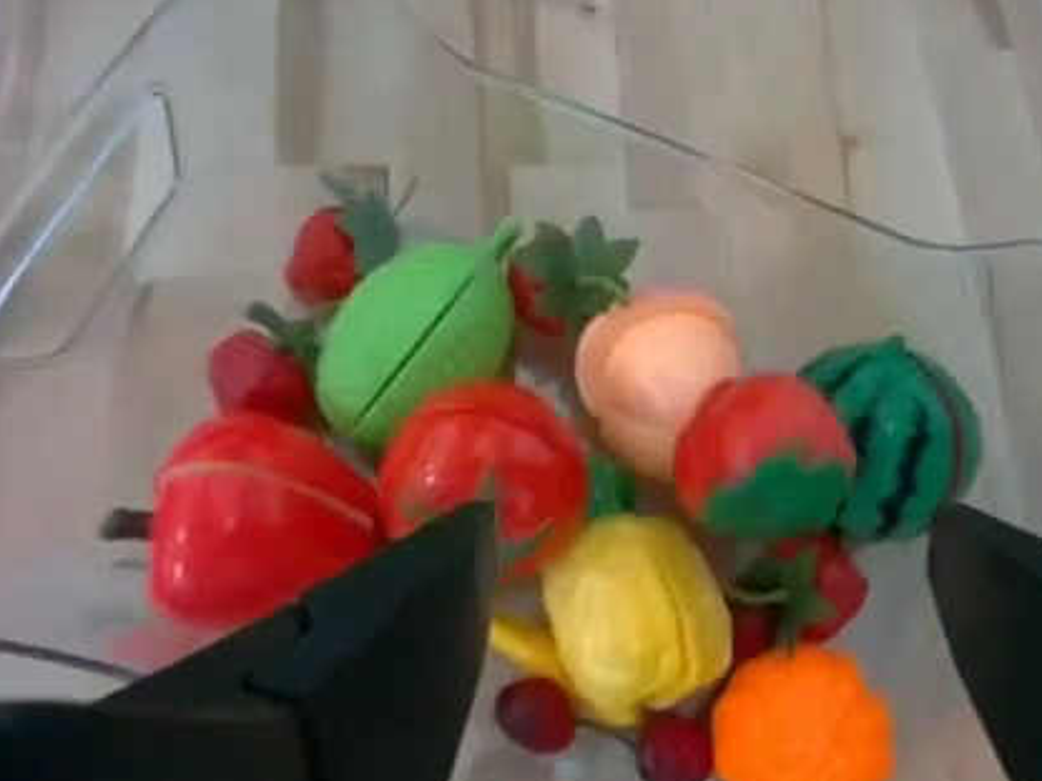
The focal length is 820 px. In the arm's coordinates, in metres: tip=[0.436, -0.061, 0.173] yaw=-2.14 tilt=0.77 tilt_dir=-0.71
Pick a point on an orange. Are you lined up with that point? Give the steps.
Orange: pixel (799, 742)
Spot straight below the gripper: (622, 641)
Gap right in the image ≈ 0.049 m
Gap up in the image ≈ -0.024 m
Image right, in the arm's axes = (cos(yaw), sin(yaw)) = (cos(-2.14), sin(-2.14)) = (-0.539, -0.842)
Image up, in the arm's axes = (-sin(yaw), cos(yaw)) = (0.842, -0.539)
Move = gap right * image right + gap up * image up = 0.049 * (-0.539, -0.842) + (-0.024) * (0.842, -0.539) = (-0.047, -0.028) m
New position = tip + move = (0.436, -0.061) + (-0.047, -0.028) = (0.389, -0.089) m
Length of the move = sqrt((-0.047)^2 + (-0.028)^2) = 0.055 m
Lined up (within 0.02 m)? 0.055 >= 0.02, so no
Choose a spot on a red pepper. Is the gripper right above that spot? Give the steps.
Red pepper: pixel (257, 513)
Spot straight below the gripper: (622, 641)
Gap right in the image ≈ -0.094 m
Gap up in the image ≈ 0.028 m
Image right, in the arm's axes = (cos(yaw), sin(yaw)) = (cos(-2.14), sin(-2.14)) = (-0.539, -0.842)
Image up, in the arm's axes = (-sin(yaw), cos(yaw)) = (0.842, -0.539)
Move = gap right * image right + gap up * image up = -0.094 * (-0.539, -0.842) + 0.028 * (0.842, -0.539) = (0.074, 0.064) m
New position = tip + move = (0.436, -0.061) + (0.074, 0.064) = (0.510, 0.003) m
Length of the move = sqrt(0.074^2 + 0.064^2) = 0.098 m
Lined up (within 0.02 m)? 0.098 >= 0.02, so no
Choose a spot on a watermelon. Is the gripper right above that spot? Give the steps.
Watermelon: pixel (900, 430)
Spot straight below the gripper: (622, 641)
Gap right in the image ≈ 0.075 m
Gap up in the image ≈ 0.055 m
Image right, in the arm's axes = (cos(yaw), sin(yaw)) = (cos(-2.14), sin(-2.14)) = (-0.539, -0.842)
Image up, in the arm's axes = (-sin(yaw), cos(yaw)) = (0.842, -0.539)
Move = gap right * image right + gap up * image up = 0.075 * (-0.539, -0.842) + 0.055 * (0.842, -0.539) = (0.006, -0.093) m
New position = tip + move = (0.436, -0.061) + (0.006, -0.093) = (0.442, -0.154) m
Length of the move = sqrt(0.006^2 + (-0.093)^2) = 0.093 m
Lined up (within 0.02 m)? 0.093 >= 0.02, so no
